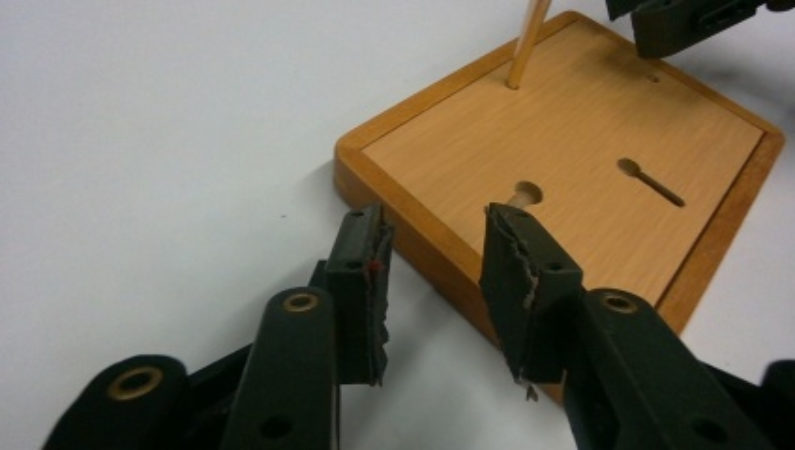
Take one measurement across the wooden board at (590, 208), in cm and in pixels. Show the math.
Physical size ≈ 11.9 cm
Edges: (405, 100), (709, 279)
Size in pixels = √((709 - 405)² + (279 - 100)²) = 353 px
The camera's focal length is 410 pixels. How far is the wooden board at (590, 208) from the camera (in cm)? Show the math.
Distance = focal length × physical size / size in pixels = 410 × 11.9 / 353 = 13.8 cm
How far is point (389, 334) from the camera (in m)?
0.13
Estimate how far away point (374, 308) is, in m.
0.08
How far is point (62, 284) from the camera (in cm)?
12.0
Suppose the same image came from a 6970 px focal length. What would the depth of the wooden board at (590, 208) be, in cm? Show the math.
Distance = focal length × physical size / size in pixels = 6970 × 11.9 / 353 = 235.0 cm
